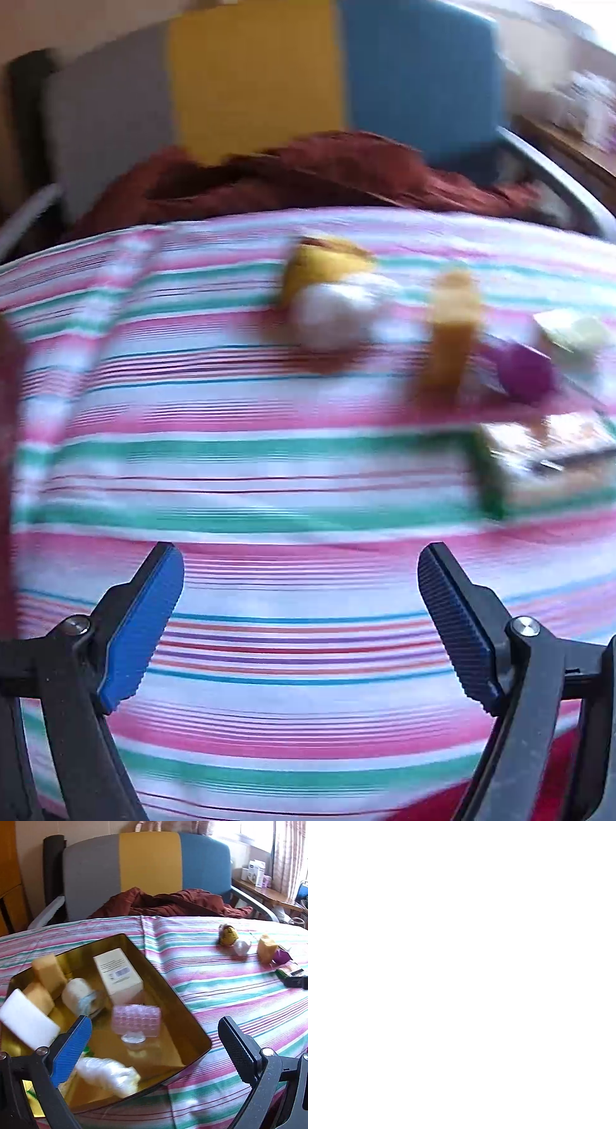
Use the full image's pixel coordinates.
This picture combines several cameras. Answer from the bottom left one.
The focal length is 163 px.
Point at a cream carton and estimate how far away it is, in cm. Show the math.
Position in the image: (120, 975)
Edge pixels: (103, 983), (134, 969)
Size in the image = sqrt((134 - 103)^2 + (983 - 969)^2) = 34 px
Actual size: about 5.2 cm
Depth = focal length * actual size / size in the image = 163 * 5.2 / 34 = 24.9 cm
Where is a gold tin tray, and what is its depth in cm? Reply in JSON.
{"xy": [173, 1032], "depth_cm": 23.0}
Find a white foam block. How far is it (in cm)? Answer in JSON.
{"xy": [28, 1023], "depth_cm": 17.6}
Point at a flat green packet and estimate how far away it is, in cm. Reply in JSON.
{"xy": [289, 971], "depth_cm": 30.5}
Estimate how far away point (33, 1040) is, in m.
0.170
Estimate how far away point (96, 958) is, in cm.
27.2
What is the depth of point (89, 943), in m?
0.311
